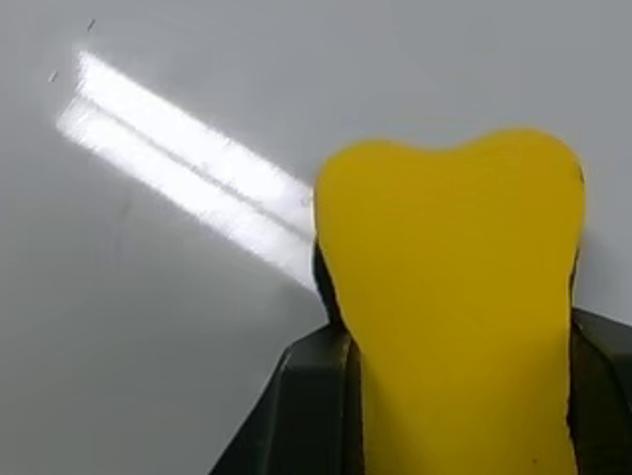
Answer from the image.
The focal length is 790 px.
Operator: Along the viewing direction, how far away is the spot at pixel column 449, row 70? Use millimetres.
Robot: About 130 mm.
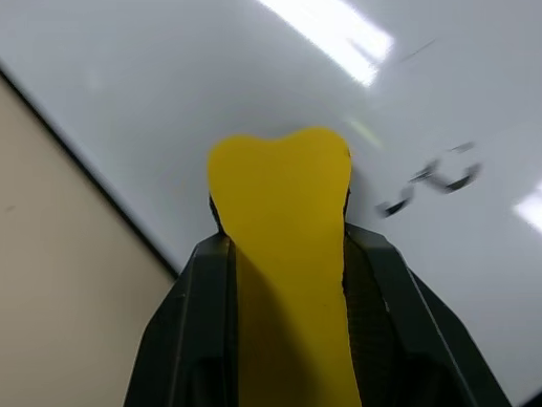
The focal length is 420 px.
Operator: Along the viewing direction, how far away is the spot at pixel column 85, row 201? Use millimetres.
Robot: About 120 mm.
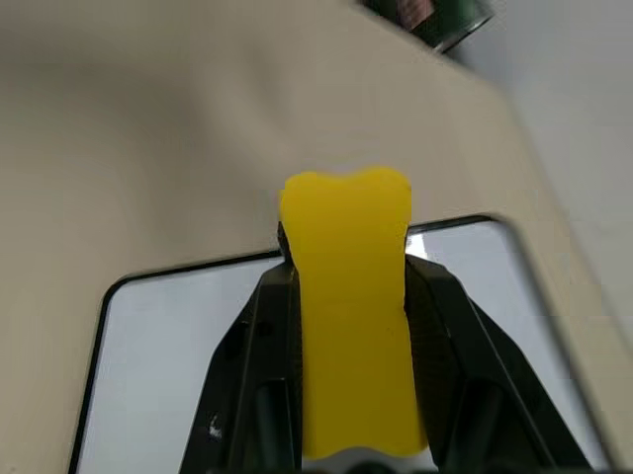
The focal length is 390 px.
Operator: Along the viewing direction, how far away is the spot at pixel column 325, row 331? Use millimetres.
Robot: About 83 mm.
